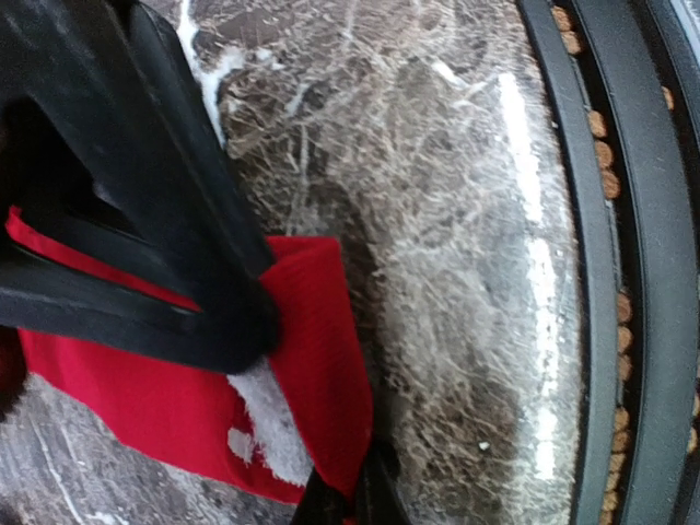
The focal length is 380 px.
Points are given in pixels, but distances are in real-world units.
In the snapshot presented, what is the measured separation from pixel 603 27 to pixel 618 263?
0.229ft

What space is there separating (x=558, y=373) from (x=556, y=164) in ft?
0.177

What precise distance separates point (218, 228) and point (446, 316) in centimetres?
5.9

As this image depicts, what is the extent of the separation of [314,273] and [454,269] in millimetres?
36

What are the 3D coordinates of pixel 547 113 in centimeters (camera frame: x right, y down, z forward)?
(5.5, -4.0, 8.4)

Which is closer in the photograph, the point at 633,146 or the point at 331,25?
the point at 633,146

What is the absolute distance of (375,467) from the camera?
0.245 feet

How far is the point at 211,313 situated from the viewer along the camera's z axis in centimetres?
6.5

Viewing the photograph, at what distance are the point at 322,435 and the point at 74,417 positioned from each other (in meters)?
0.131

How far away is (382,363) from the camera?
0.095m

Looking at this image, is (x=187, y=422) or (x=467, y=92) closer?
(x=467, y=92)

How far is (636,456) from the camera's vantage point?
76 millimetres

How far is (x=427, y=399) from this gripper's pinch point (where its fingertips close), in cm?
2.6

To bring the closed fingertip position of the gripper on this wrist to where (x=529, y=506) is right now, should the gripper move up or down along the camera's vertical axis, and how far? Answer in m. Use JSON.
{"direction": "down", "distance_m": 0.019}

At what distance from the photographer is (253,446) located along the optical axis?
101mm

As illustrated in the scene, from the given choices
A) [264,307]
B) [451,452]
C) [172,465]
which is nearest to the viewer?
[264,307]

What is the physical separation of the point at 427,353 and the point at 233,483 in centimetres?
7.6

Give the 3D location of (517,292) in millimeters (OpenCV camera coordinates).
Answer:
(44, 7, 87)

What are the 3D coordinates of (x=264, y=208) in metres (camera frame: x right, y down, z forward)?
(-0.022, -0.016, 0.104)

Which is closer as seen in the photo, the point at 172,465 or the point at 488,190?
the point at 488,190

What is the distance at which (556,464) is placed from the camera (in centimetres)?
8.3

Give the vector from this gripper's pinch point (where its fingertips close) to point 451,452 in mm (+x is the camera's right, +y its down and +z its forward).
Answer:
(28, -1, 0)

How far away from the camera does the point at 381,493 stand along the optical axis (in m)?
0.064

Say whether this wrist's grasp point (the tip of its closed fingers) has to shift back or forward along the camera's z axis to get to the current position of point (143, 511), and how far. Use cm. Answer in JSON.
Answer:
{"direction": "forward", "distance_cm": 3.1}

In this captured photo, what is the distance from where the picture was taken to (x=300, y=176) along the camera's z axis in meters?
0.101

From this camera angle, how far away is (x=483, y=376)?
0.291 feet

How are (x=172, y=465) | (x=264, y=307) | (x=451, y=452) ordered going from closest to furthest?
(x=264, y=307), (x=451, y=452), (x=172, y=465)
